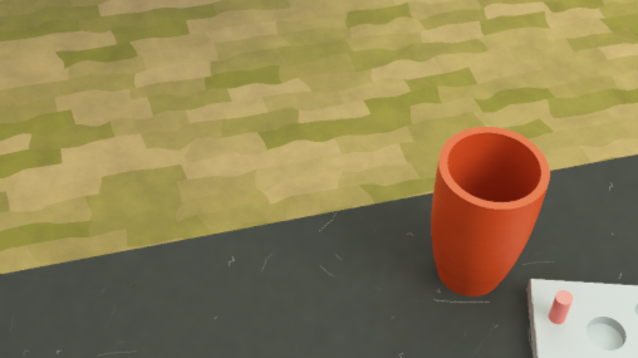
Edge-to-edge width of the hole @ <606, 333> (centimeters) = 2
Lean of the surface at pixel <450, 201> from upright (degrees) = 0
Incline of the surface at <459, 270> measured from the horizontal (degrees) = 80
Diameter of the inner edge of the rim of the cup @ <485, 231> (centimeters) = 5
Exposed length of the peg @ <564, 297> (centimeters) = 2
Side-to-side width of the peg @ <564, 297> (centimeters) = 1
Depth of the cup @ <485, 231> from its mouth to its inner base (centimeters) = 9
